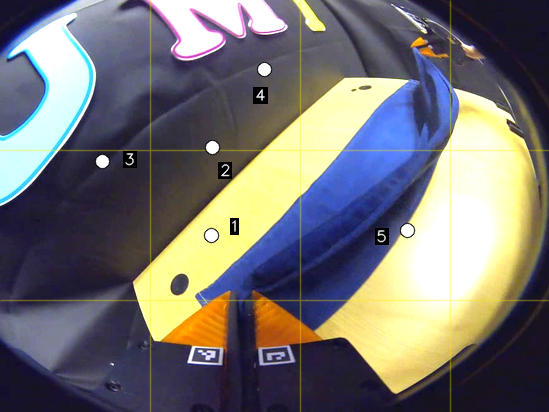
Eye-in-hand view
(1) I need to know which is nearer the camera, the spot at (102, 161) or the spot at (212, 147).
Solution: the spot at (102, 161)
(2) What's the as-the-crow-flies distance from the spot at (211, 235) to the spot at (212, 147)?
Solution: about 8.4 inches
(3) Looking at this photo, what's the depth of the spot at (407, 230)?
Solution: about 9.8 inches
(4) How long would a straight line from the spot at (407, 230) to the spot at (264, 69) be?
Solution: about 18.4 inches
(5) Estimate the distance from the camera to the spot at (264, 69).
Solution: about 14.8 inches
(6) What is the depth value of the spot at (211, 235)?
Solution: about 15.8 inches
